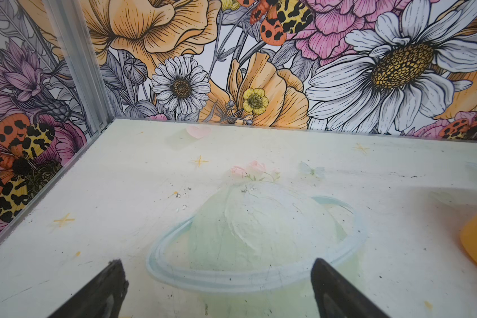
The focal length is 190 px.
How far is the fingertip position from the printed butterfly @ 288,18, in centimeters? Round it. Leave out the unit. 42
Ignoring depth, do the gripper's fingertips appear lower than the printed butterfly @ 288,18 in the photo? yes
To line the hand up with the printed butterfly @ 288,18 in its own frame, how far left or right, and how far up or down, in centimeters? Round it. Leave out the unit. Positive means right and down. (13, -16)
